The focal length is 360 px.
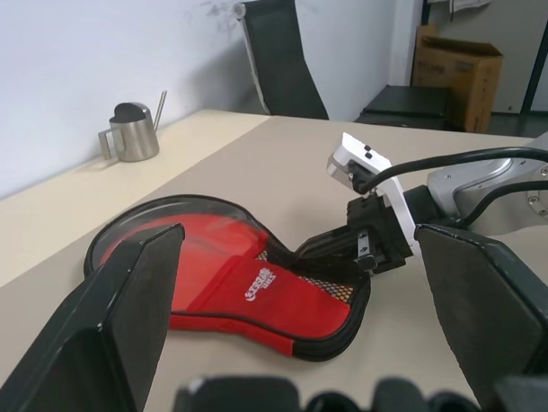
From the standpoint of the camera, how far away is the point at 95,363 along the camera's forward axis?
2.39 inches

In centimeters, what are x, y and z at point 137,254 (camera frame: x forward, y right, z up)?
(7.4, -2.9, -1.0)

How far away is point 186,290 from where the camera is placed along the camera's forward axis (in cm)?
33.2

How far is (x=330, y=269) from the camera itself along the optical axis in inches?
13.05

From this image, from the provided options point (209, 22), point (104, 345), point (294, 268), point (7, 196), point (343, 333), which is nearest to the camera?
point (104, 345)

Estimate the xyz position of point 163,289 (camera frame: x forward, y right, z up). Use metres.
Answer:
(0.087, -0.027, -0.020)

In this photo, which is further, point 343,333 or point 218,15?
point 218,15

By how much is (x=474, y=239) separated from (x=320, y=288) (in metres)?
0.24

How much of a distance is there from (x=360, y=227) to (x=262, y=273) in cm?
10.4

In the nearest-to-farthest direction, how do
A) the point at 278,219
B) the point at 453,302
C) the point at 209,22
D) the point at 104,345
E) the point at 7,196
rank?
the point at 104,345, the point at 453,302, the point at 278,219, the point at 7,196, the point at 209,22

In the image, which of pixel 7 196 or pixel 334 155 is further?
pixel 7 196

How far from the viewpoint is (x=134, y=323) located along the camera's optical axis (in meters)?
0.07

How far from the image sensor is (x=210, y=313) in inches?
11.77

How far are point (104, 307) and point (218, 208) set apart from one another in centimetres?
39.3

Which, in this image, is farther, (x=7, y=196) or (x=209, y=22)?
(x=209, y=22)

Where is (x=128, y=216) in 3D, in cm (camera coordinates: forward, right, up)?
(44.0, -18.0, -1.3)

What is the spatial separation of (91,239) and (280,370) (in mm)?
300

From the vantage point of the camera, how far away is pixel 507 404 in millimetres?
48

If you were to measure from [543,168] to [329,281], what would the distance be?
185mm

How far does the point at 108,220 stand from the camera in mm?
473

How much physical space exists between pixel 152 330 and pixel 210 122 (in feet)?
2.72

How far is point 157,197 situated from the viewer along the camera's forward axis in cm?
52.9

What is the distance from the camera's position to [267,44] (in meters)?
0.90
